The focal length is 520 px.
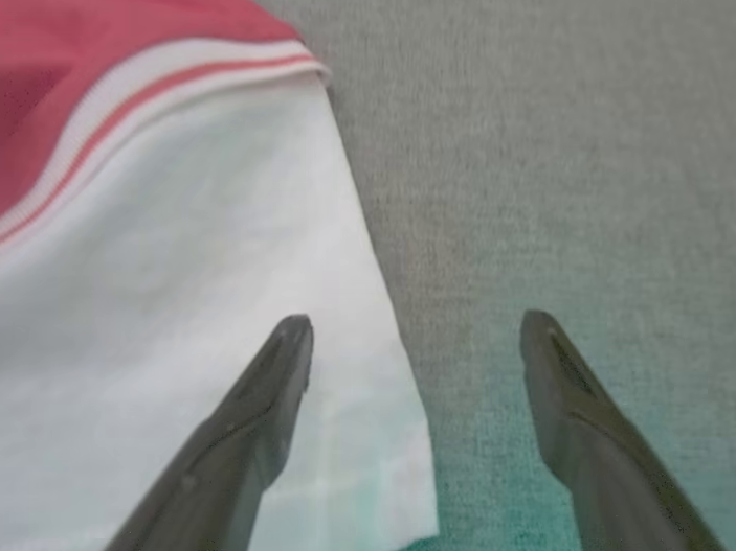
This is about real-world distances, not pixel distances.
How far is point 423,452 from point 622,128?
116mm

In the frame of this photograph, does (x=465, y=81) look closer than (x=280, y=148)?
No

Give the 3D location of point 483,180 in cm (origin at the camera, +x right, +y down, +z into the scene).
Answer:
(3.3, -2.7, 14.6)

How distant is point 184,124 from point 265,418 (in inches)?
3.11

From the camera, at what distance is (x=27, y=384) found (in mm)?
118

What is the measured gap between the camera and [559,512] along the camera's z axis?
112 millimetres

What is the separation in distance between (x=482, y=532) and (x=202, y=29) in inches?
5.60

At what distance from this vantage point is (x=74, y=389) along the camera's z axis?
119 mm

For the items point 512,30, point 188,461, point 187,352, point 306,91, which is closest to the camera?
point 188,461

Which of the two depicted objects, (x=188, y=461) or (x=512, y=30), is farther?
(x=512, y=30)

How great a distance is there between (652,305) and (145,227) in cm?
12.9

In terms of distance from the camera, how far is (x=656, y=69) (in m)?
0.167

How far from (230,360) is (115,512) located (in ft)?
0.128

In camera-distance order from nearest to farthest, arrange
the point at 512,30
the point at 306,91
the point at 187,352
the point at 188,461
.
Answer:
the point at 188,461
the point at 187,352
the point at 306,91
the point at 512,30

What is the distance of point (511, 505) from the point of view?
0.113 m

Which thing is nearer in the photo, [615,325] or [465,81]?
[615,325]

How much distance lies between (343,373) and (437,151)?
7.1cm

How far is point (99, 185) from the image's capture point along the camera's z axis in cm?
12.1

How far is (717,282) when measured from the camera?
5.28 inches

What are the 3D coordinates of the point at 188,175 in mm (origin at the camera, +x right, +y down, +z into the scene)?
(-43, -24, 128)

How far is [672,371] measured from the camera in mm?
125

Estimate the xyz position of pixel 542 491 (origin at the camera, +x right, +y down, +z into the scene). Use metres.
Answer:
(0.040, 0.050, 0.114)

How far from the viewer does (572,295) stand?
0.132 meters
